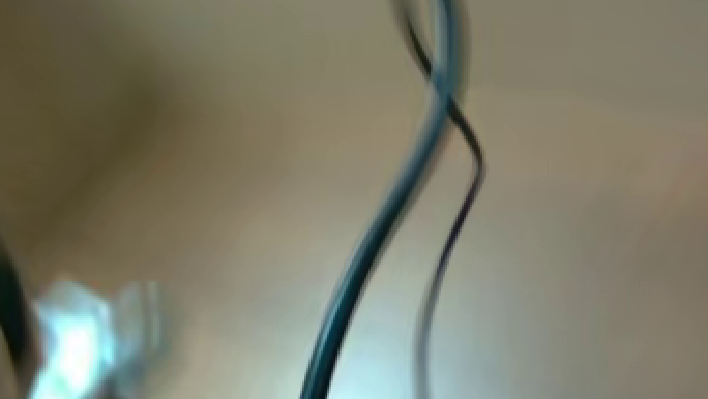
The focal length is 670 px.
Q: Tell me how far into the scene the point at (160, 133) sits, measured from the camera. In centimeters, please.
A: About 80.7 centimeters from the camera.
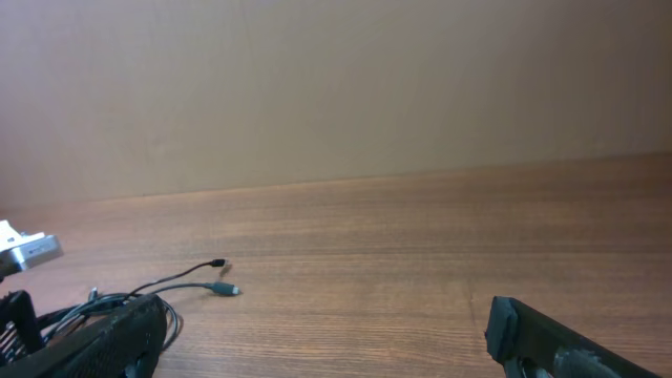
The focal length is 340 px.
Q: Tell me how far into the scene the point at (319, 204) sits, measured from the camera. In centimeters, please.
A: About 56.6 centimeters from the camera.
